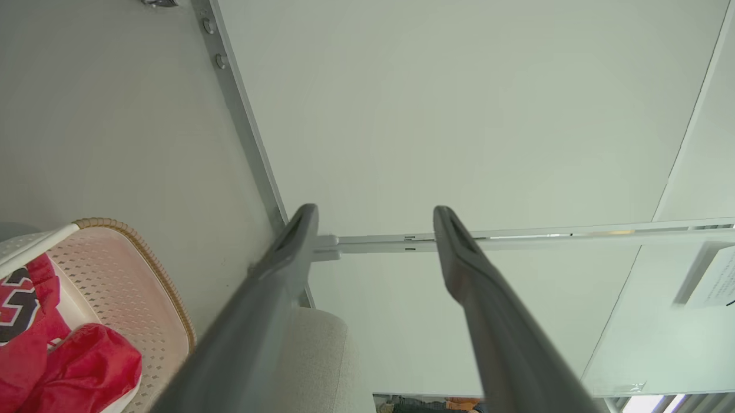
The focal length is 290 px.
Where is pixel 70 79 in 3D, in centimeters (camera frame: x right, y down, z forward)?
(-46.5, -19.8, 41.7)

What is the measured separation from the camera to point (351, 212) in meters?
0.937

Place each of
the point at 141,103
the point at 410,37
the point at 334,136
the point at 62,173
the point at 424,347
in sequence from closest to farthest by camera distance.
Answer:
1. the point at 62,173
2. the point at 141,103
3. the point at 410,37
4. the point at 334,136
5. the point at 424,347

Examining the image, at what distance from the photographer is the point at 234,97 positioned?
81.5cm

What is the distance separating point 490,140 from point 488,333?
784mm

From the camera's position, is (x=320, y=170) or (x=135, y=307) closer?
(x=135, y=307)

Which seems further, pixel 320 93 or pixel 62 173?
pixel 320 93

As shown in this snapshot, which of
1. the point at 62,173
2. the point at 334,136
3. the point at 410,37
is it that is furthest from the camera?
the point at 334,136

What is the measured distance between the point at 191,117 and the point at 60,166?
30.8 cm

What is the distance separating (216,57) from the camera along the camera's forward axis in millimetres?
753

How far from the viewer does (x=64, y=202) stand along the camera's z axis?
0.410 metres

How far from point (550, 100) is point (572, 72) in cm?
7.1

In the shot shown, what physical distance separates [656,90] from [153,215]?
3.791 feet

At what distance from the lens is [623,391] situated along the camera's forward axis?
4.429 ft

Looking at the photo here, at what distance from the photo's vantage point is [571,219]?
86.8 centimetres

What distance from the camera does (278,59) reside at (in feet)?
2.303

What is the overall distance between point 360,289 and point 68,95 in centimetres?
96.8

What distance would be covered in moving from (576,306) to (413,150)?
88.6 cm

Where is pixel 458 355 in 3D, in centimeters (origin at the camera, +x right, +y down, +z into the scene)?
(41.1, 66.9, 130.1)

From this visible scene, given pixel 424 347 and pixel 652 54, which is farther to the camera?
pixel 424 347

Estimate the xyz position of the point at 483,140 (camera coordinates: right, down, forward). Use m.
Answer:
(0.311, -0.176, 0.762)

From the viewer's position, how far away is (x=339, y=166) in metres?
0.850

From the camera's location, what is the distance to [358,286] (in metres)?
1.121
